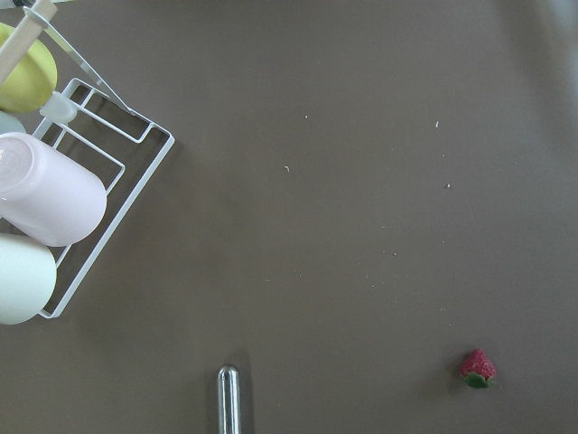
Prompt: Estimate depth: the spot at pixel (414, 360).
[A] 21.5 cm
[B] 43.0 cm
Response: B

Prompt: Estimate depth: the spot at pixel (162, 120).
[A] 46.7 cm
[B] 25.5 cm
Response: A

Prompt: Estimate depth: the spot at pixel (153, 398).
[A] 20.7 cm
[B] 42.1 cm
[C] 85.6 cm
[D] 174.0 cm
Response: B

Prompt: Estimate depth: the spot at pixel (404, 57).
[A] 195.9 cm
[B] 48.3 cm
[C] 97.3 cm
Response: B

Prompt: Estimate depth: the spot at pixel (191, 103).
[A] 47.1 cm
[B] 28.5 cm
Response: A

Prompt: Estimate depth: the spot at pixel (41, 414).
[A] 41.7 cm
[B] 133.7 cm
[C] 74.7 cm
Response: A

